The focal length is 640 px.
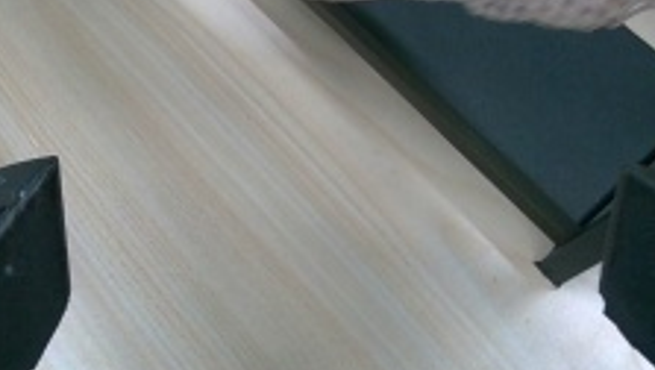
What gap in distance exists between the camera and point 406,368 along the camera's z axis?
0.220 metres

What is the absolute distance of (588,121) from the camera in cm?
25.0

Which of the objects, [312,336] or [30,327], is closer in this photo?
[30,327]

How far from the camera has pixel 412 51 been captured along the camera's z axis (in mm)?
253

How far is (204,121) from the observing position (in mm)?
246

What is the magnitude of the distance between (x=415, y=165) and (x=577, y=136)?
0.061 metres

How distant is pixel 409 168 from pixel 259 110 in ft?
0.206

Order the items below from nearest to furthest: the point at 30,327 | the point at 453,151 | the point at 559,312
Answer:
the point at 30,327 → the point at 559,312 → the point at 453,151

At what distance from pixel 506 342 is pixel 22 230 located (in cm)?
18.7

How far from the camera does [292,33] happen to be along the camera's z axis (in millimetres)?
268

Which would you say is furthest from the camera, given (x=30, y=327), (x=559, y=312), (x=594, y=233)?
(x=559, y=312)

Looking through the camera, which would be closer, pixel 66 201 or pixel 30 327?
pixel 30 327

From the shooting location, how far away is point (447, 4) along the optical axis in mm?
264

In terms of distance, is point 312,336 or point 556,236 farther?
point 556,236

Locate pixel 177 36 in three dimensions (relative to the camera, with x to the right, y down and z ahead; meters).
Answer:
(-0.063, -0.062, 0.260)

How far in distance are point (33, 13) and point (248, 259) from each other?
141 mm

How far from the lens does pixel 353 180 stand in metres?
0.244

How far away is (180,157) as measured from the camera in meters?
0.240

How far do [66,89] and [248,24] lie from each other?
0.261ft

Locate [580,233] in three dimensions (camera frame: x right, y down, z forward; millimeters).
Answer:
(83, 16, 220)

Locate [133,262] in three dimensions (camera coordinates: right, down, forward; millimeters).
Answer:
(-68, 27, 222)

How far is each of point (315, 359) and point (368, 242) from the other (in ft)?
0.150

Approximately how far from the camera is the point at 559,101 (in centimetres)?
25.3
